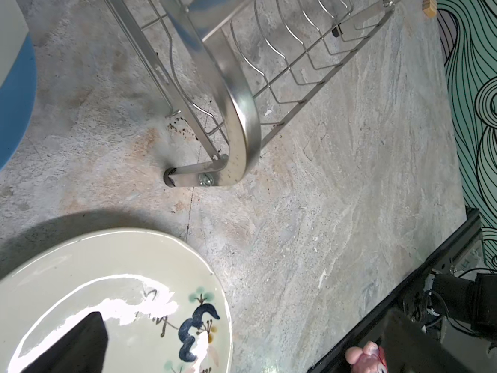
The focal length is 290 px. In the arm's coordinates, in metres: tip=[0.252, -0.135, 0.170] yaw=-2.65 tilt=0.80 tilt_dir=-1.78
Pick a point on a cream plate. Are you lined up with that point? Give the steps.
Cream plate: pixel (132, 275)
Going straight down, the gripper lands at: (131, 252)
Offset right in the picture ~ 0.003 m
Offset up in the picture ~ -0.018 m
Picture right, in the arm's axes = (cos(yaw), sin(yaw)) = (cos(-2.65), sin(-2.65)) = (-0.882, -0.472)
Picture up, in the arm's axes = (-sin(yaw), cos(yaw)) = (0.472, -0.882)
Move = offset right * picture right + offset up * picture up = 0.003 * (-0.882, -0.472) + (-0.018) * (0.472, -0.882) = (-0.011, 0.014) m
Goal = tip + move = (0.252, -0.135) + (-0.011, 0.014) = (0.241, -0.121) m
Length of the move = sqrt((-0.011)**2 + 0.014**2) = 0.018 m
Lined up (within 0.02 m)? 0.018 < 0.02, so yes
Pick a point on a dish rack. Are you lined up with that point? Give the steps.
Dish rack: pixel (269, 28)
Going straight down, the gripper lands at: (131, 252)
Offset right in the picture ~ 0.147 m
Offset up in the picture ~ 0.217 m
Picture right, in the arm's axes = (cos(yaw), sin(yaw)) = (cos(-2.65), sin(-2.65)) = (-0.882, -0.472)
Picture up, in the arm's axes = (-sin(yaw), cos(yaw)) = (0.472, -0.882)
Move = offset right * picture right + offset up * picture up = 0.147 * (-0.882, -0.472) + 0.217 * (0.472, -0.882) = (-0.027, -0.261) m
Goal = tip + move = (0.252, -0.135) + (-0.027, -0.261) = (0.225, -0.396) m
Length of the move = sqrt((-0.027)**2 + (-0.261)**2) = 0.262 m
Lined up (within 0.02 m)? 0.262 >= 0.02, so no
